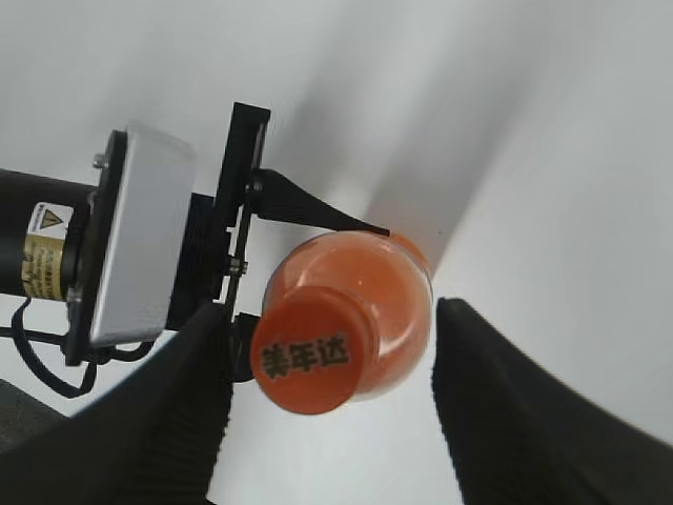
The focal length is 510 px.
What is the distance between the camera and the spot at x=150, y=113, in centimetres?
Somewhere near 39.5 centimetres.
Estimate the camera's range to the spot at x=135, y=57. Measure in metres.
Around 0.395 metres.
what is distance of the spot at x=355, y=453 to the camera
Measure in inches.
Maybe 14.5 inches.
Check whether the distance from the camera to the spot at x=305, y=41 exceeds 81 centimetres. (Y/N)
N.
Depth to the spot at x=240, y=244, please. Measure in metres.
It's roughly 0.244 metres from the lens.
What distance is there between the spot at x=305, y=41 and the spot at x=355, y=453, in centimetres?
That's roughly 29.6 centimetres.
